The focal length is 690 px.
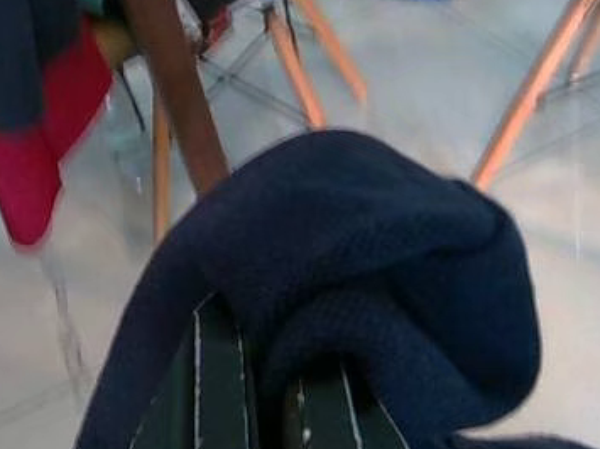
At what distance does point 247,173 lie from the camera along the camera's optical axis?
0.117 m

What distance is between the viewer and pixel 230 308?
0.089 m

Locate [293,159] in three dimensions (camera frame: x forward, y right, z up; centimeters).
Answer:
(11.0, -0.1, 1.0)

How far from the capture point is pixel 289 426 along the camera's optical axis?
0.252 ft

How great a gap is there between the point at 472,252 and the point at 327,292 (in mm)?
28

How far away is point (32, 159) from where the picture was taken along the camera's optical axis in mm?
625

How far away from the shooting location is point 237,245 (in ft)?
0.315

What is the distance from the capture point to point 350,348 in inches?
3.32

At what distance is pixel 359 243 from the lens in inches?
3.57

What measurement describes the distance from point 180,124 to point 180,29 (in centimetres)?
12.0

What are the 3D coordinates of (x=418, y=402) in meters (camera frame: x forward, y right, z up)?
(0.093, 0.015, -0.023)

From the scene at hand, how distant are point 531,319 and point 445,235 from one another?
0.025 meters

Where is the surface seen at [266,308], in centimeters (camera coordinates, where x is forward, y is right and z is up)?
(8.6, -0.4, -1.0)

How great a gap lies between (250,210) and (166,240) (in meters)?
0.025

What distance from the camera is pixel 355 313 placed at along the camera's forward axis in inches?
3.37

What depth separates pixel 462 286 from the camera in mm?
106
